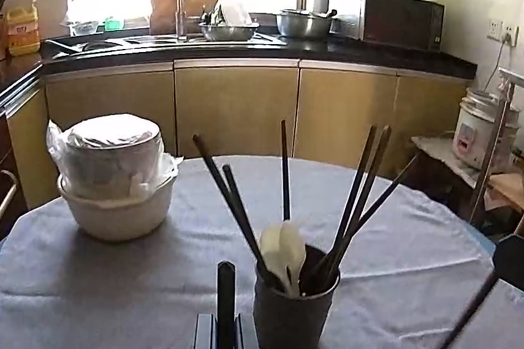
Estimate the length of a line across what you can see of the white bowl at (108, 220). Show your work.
Actual size: about 14.3 cm
Opposite edges: (70, 208), (168, 208)
Apparent size = 168 - 70 = 98 px
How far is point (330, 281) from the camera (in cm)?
34.4
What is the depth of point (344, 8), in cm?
137.4
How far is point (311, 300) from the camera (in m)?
0.315
